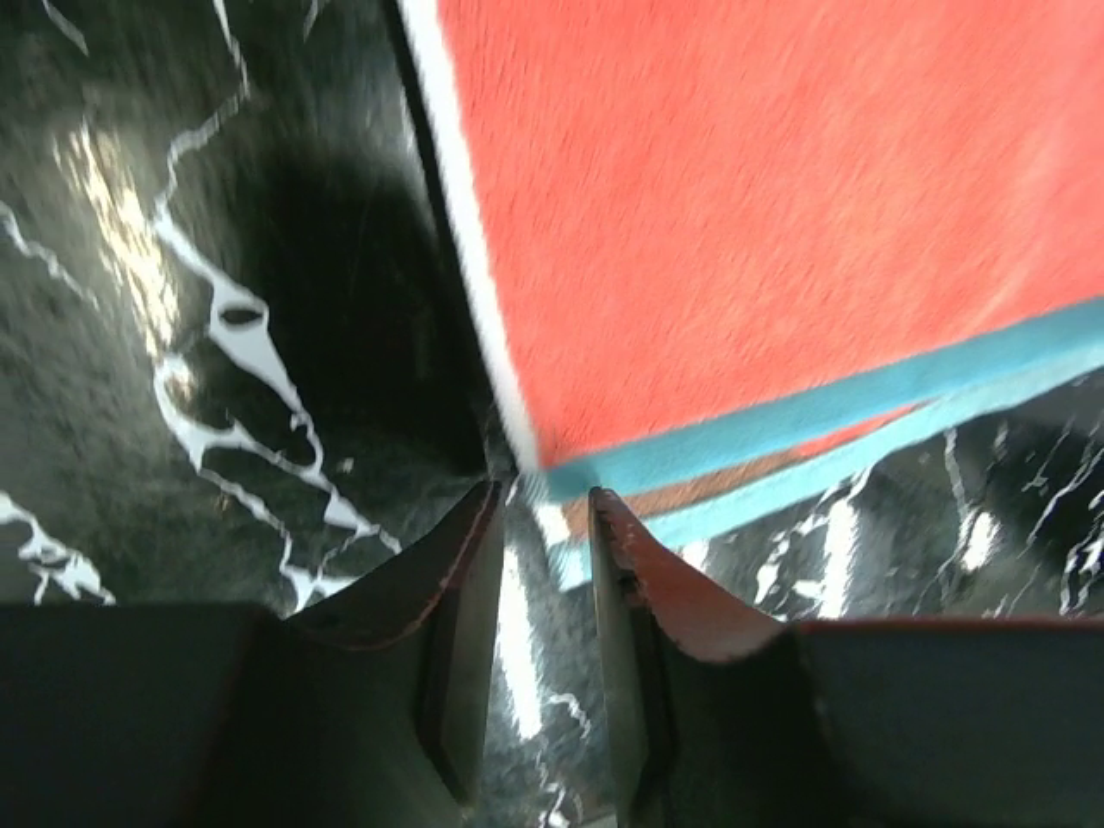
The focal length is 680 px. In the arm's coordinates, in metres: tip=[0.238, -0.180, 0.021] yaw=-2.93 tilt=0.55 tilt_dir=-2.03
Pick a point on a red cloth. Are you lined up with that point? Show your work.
Red cloth: at (749, 202)
Where the gripper would land: (534, 490)
Gap right in the image ≈ 0.047 m
Gap up in the image ≈ 0.062 m
Image right, in the arm's axes = (cos(yaw), sin(yaw)) = (cos(-2.93), sin(-2.93)) = (-0.978, -0.210)
Image up, in the arm's axes = (-sin(yaw), cos(yaw)) = (0.210, -0.978)
Move = gap right × image right + gap up × image up = 0.047 × (-0.978, -0.210) + 0.062 × (0.210, -0.978) = (-0.033, -0.071) m
Target = tip + move = (0.238, -0.180) + (-0.033, -0.071) = (0.205, -0.251) m
Length of the move = √((-0.033)² + (-0.071)²) = 0.078 m
Lined up (within 0.02 m)? 0.078 ≥ 0.02, so no
